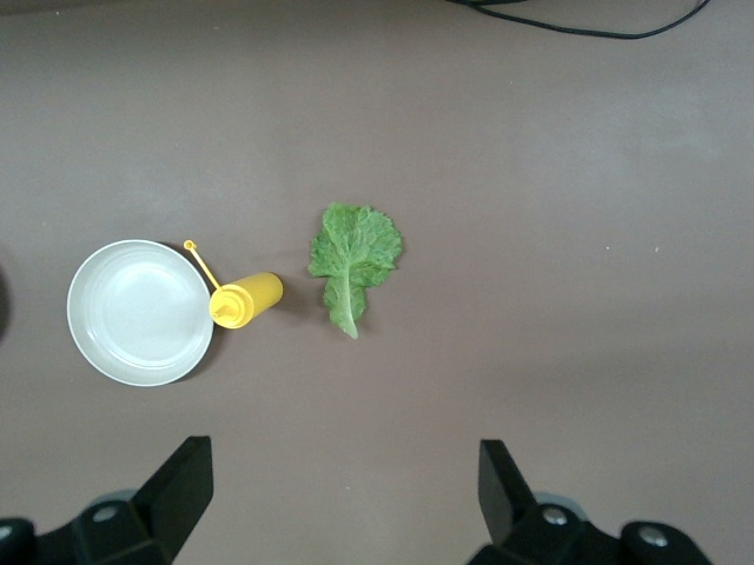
Distance from the fingertips to the lettuce leaf at column 357, row 246: 439 mm.
